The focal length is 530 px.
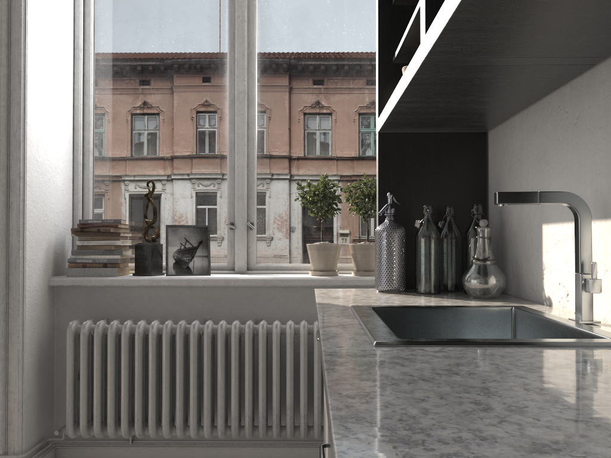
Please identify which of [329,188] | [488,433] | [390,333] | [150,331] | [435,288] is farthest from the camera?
[329,188]

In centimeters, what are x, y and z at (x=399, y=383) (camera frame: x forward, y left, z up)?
(67, -12, -19)

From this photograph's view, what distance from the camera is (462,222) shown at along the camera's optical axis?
1947 mm

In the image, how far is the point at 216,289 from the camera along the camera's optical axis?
261 centimetres

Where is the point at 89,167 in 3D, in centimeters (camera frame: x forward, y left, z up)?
(284, 116, 36)

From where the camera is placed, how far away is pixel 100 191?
9.38 ft

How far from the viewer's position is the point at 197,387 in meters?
2.43

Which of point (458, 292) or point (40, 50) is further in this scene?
point (40, 50)

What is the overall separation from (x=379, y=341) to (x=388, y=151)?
1167mm

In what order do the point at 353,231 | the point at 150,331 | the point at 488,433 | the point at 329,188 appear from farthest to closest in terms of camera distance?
the point at 353,231 > the point at 329,188 > the point at 150,331 > the point at 488,433

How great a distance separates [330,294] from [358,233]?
3.66ft

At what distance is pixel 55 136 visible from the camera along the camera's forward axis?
8.59 ft

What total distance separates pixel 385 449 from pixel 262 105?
257 cm

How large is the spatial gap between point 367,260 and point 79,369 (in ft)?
4.84

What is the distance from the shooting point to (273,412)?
7.94ft

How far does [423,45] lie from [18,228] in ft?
6.42

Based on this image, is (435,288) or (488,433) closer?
(488,433)

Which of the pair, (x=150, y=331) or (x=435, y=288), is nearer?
(x=435, y=288)

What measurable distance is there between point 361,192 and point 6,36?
1.78m

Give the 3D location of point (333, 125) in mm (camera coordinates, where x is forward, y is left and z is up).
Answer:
(2853, -153, 583)

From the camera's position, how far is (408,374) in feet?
2.34

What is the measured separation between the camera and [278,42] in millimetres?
2862

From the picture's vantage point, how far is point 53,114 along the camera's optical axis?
2.60m
